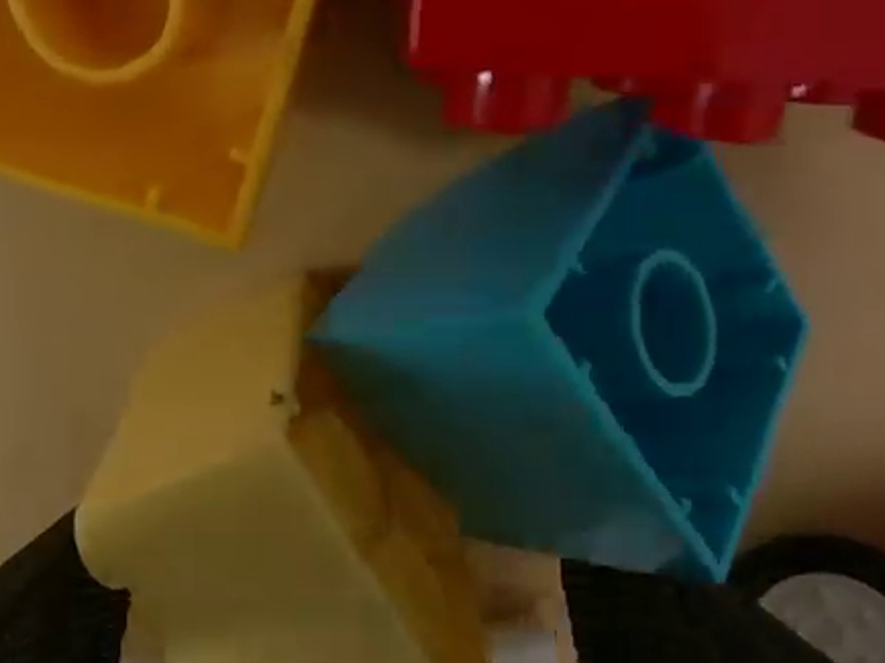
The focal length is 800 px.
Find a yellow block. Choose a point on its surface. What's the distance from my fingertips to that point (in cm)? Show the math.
Where the fingertips would meet: at (349, 535), depth: about 9.5 cm
Yellow block: at (290, 564), depth: about 6.4 cm
Forward = object depth - fingertip depth = 6.4 - 9.5 = -3.1 cm
Right of the fingertips: about -0.5 cm
Down from the fingertips: about -0.9 cm
Straight-line distance = sqrt(forward^2 + right^2 + down^2) = sqrt((-3.1)^2 + (-0.5)^2 + (-0.9)^2) = 3.3 cm
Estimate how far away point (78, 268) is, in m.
0.095
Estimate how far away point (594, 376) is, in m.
0.060
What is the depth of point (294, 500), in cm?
6.1
